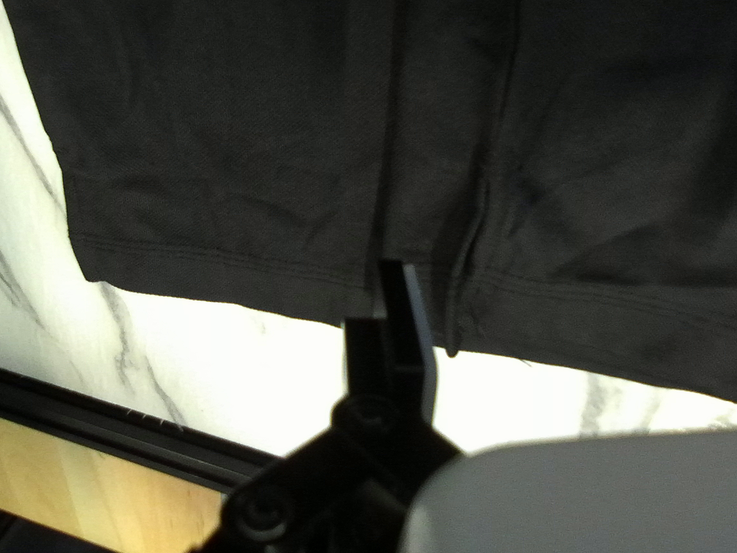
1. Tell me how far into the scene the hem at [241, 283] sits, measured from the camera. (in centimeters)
Roughly 24.3 centimetres.
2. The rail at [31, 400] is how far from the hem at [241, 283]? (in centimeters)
Roughly 15.1 centimetres.
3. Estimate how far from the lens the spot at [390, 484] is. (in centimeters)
Roughly 9.3 centimetres.
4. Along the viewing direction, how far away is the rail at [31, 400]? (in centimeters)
Roughly 31.7 centimetres.
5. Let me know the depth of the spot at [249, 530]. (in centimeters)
Roughly 8.8 centimetres.
